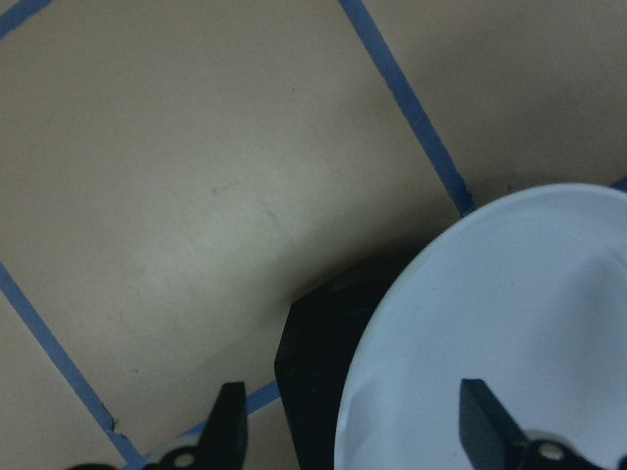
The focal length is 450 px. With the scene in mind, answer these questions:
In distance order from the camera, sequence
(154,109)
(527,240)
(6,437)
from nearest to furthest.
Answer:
(527,240), (154,109), (6,437)

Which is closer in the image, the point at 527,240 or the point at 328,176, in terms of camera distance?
the point at 527,240

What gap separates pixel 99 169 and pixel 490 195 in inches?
7.89

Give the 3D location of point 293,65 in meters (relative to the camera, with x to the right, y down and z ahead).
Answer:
(-0.011, -0.084, 0.223)

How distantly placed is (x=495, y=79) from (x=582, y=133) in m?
0.05

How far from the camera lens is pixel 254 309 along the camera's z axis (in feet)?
0.80

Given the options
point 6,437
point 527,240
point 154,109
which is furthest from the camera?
point 6,437

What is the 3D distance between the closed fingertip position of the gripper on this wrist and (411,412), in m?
0.07

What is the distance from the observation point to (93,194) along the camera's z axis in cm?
23.7

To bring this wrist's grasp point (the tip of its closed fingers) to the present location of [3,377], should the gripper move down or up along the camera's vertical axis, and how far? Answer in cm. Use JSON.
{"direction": "down", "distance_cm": 2.2}

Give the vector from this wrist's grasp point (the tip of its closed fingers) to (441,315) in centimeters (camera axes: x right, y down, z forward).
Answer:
(4.6, -2.1, 5.1)

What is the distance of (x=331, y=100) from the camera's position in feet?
0.74

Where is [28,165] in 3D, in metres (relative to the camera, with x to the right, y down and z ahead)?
(-0.149, -0.037, 0.236)

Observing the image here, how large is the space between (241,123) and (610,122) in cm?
18.2

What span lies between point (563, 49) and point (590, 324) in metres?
0.13

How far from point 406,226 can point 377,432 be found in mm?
100

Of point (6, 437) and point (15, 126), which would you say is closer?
point (15, 126)

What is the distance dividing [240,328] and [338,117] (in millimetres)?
123

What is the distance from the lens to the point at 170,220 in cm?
23.8

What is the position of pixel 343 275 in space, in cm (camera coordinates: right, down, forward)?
(1.4, 2.0, 23.9)

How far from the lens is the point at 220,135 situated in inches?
9.06

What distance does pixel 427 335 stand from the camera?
21.2cm

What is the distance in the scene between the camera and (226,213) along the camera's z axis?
23.7 centimetres

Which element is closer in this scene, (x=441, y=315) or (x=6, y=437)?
(x=441, y=315)

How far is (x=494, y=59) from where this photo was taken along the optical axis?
21.9cm

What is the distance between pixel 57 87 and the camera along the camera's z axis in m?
0.23

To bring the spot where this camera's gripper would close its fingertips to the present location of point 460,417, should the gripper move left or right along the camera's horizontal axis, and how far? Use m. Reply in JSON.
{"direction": "right", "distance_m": 0.035}
